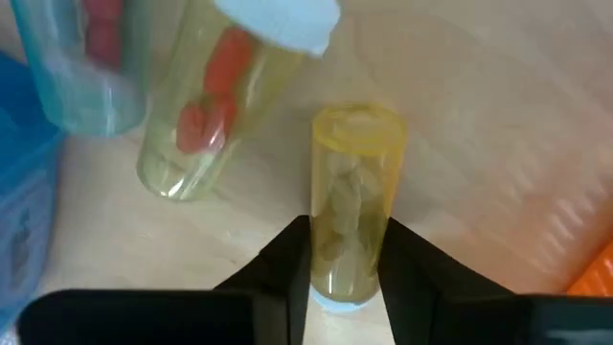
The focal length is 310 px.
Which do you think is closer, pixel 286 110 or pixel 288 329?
pixel 288 329

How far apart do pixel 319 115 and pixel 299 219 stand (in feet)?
0.11

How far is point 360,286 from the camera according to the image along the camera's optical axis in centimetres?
10.3

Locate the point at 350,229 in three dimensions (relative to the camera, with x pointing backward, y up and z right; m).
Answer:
(-0.095, -0.016, 0.012)

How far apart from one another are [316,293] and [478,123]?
7.4cm

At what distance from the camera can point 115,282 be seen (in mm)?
145

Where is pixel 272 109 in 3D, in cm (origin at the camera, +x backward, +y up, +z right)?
(-9.7, 2.1, -1.1)

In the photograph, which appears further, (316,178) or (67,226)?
(67,226)

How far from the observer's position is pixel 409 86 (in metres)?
0.09

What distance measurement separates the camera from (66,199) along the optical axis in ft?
0.40

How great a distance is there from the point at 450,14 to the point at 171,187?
0.10 meters

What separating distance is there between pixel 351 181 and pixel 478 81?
0.04m

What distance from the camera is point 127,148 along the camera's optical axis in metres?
0.11

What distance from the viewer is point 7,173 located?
8.7 cm

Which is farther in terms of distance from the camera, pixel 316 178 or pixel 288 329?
pixel 316 178

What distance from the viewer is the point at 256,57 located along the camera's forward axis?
8.6 cm

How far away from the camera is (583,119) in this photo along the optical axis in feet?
0.29
